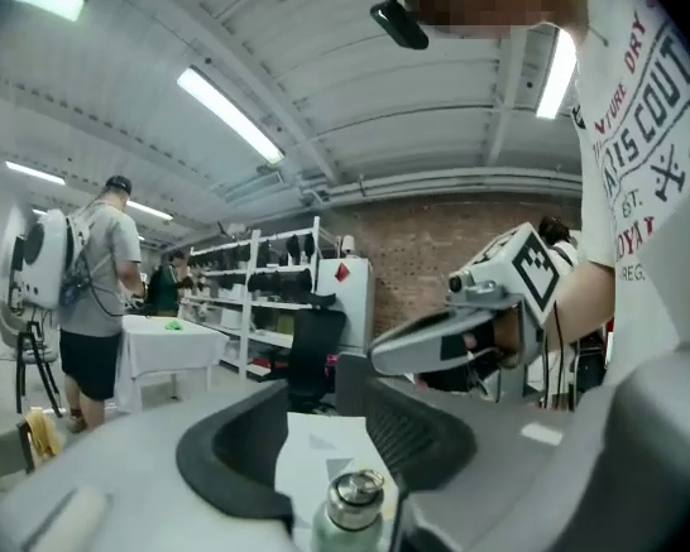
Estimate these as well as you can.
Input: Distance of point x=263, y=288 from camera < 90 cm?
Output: no
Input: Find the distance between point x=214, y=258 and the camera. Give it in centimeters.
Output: 270.1
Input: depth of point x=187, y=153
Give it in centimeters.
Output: 187.3
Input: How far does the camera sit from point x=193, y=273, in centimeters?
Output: 295.9
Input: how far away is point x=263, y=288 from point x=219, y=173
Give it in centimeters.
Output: 202.3
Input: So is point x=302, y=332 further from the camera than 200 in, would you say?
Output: no
